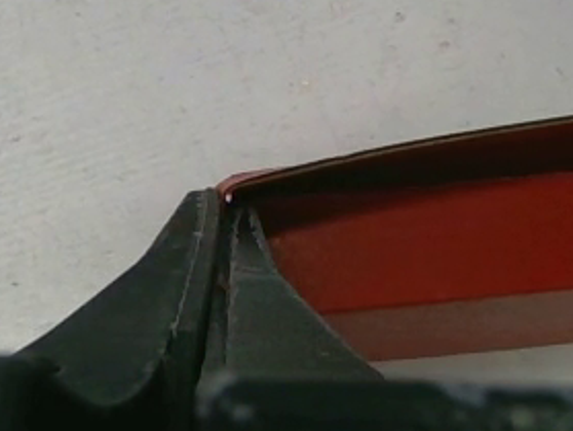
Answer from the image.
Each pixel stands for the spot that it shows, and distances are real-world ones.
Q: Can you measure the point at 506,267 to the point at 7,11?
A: about 181 millimetres
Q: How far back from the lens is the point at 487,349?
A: about 220 millimetres
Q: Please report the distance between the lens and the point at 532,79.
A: about 263 millimetres
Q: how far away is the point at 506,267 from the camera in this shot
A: about 156 millimetres
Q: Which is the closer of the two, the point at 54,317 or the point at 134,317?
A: the point at 134,317
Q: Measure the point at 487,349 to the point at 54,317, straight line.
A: about 117 millimetres
